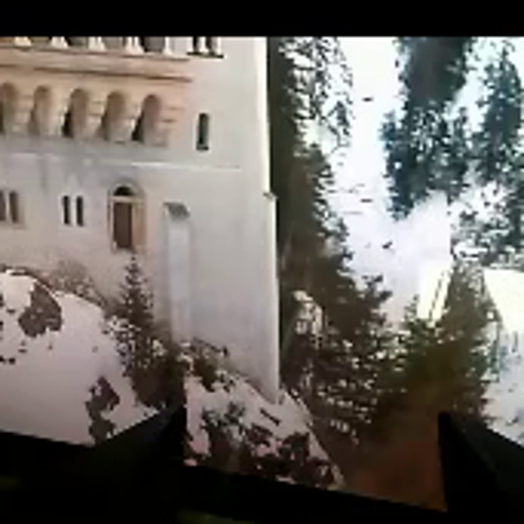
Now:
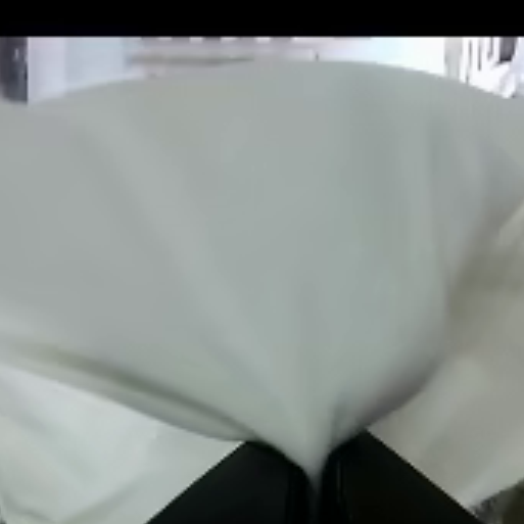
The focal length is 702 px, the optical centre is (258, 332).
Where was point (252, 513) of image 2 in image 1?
on the gripper
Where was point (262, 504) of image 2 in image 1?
on the gripper
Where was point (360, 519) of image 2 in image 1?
on the gripper
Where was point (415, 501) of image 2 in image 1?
on the gripper
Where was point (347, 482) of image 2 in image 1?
on the gripper
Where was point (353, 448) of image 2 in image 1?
on the gripper
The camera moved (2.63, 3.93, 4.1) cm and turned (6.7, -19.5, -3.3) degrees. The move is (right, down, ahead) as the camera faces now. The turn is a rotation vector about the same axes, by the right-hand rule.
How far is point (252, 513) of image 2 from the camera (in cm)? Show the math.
In image 1: it moves with the camera, so can't triangulate
Estimated depth ≈ 11.4 cm
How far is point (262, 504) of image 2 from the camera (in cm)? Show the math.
In image 1: it moves with the camera, so can't triangulate
Estimated depth ≈ 11.7 cm
